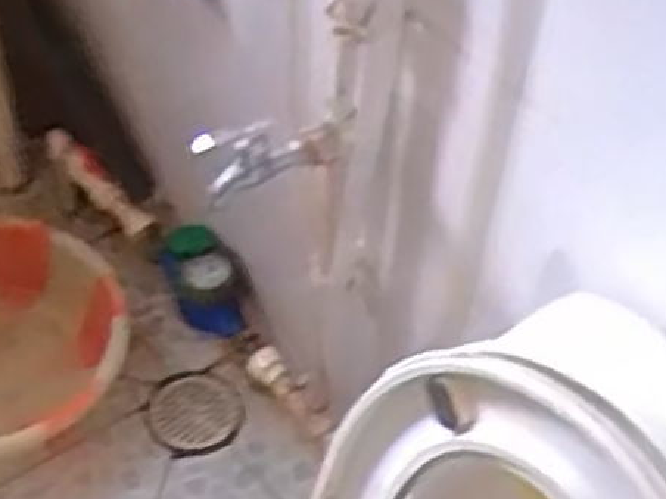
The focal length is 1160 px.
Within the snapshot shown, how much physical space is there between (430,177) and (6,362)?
2.419 ft

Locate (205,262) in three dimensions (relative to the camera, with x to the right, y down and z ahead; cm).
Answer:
(-17.1, 1.8, 154.5)

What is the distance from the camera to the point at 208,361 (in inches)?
66.72

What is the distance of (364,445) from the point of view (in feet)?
2.796

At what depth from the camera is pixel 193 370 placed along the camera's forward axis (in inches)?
66.21

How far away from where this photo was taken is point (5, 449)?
148.9 cm

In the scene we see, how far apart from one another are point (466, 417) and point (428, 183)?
0.467 metres

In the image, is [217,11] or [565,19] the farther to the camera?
[217,11]

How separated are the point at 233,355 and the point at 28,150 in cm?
51.2

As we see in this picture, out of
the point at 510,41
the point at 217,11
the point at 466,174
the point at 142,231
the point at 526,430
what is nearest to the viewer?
the point at 526,430

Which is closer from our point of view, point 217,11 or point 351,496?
point 351,496

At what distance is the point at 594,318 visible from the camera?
0.913 metres

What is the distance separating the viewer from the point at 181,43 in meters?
1.541

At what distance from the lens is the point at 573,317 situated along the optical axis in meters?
0.922

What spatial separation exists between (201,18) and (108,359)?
1.526ft

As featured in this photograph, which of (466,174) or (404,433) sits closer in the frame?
(404,433)

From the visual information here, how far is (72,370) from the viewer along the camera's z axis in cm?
156.1

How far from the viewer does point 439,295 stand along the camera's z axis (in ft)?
4.107

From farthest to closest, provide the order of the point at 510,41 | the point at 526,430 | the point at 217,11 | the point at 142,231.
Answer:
1. the point at 142,231
2. the point at 217,11
3. the point at 510,41
4. the point at 526,430

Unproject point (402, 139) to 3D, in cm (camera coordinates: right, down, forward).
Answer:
(6.8, -10.7, 113.4)

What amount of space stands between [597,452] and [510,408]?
67 millimetres

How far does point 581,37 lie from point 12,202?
1.257 m

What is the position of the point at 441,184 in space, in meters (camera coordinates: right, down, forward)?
(0.108, -0.064, 1.159)
